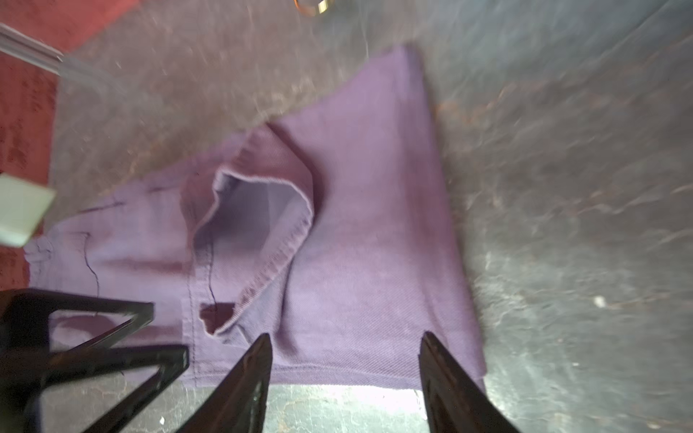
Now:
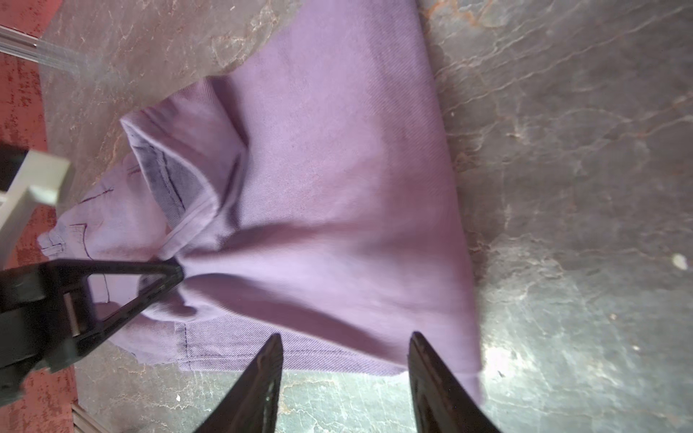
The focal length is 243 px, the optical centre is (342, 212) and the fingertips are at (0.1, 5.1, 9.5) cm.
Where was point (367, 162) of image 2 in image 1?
[394, 212]
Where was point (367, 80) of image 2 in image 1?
[394, 152]
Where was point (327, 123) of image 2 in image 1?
[356, 176]
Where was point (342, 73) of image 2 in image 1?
[372, 142]
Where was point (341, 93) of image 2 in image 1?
[371, 157]
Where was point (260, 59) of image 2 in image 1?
[299, 117]
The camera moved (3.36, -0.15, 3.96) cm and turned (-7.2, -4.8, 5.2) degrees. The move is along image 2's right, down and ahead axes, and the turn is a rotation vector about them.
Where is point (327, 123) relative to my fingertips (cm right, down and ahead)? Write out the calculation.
Same point in image 1: (356, 176)
Lens distortion: small
With the camera's turn undone = (356, 176) rotated by (7.2, 4.8, -5.2) degrees = (372, 142)
Parallax in x = 372 − 327 = 45 px
Pixels from centre = 372 − 342 = 30 px
Depth = (focal length × move right − pixels from centre × move ahead) / parallax = (243 × 3.36 − 30 × 3.96) / 45 = (816.48 − 118.8) / 45 = 697.68 / 45 = 15.5 cm
Right of the camera ≈ -0.9 cm
Down from the camera ≈ -5.3 cm
Offset = (right, down, depth) − fingertips = (-0.9, -5.3, 15.5) − (0.1, 5.1, 9.5) = (-1.0, -10.4, 6.0) cm
Is that point where the fingertips would close? no
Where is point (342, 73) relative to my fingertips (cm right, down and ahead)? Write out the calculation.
Same point in image 1: (372, 142)
Lens distortion: small
With the camera's turn undone = (372, 142) rotated by (7.2, 4.8, -5.2) degrees = (387, 103)
Parallax in x = 387 − 342 = 45 px
Pixels from centre = 387 − 342 = 45 px
Depth = (focal length × move right − pixels from centre × move ahead) / parallax = (243 × 3.36 − 45 × 3.96) / 45 = (816.48 − 178.2) / 45 = 638.28 / 45 = 14.2 cm
Right of the camera ≈ 0.0 cm
Down from the camera ≈ -7.6 cm
Offset = (right, down, depth) − fingertips = (0.0, -7.6, 14.2) − (0.1, 5.1, 9.5) = (-0.1, -12.7, 4.7) cm
Is that point where the fingertips would close? no
